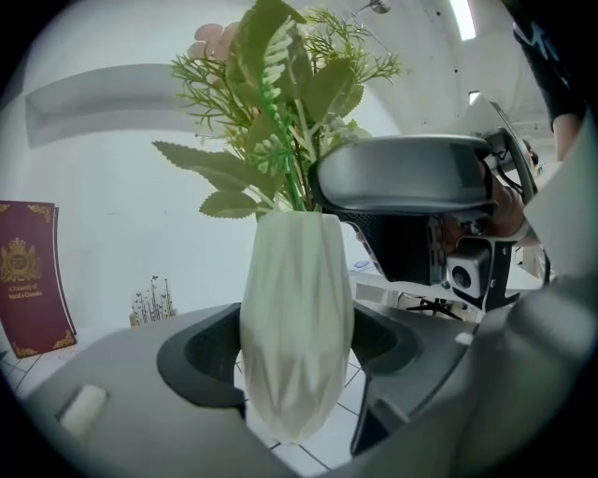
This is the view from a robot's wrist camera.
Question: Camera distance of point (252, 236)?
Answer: Roughly 49.1 centimetres.

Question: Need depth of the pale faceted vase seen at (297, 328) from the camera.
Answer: Roughly 5.8 centimetres.

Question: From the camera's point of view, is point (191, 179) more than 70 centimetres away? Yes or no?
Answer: No.

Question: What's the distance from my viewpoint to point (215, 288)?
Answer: Roughly 40.7 centimetres.

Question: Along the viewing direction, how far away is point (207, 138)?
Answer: Roughly 38.4 centimetres.

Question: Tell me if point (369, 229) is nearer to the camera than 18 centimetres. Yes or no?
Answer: Yes.

